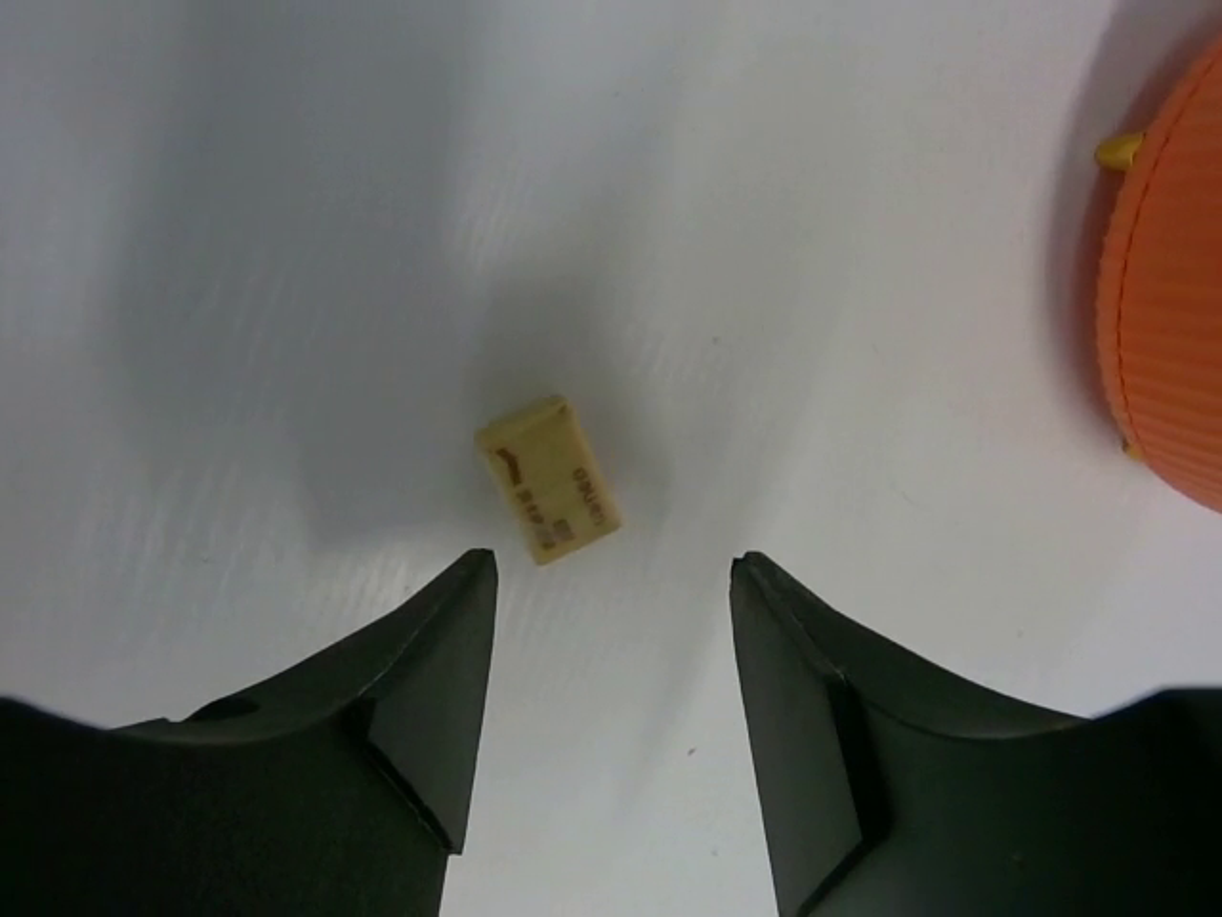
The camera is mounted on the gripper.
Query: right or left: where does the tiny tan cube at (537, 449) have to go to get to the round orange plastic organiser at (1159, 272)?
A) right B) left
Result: A) right
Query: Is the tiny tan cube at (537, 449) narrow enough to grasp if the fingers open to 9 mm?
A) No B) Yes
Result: A) No
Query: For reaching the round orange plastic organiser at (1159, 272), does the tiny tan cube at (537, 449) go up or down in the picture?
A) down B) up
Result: B) up
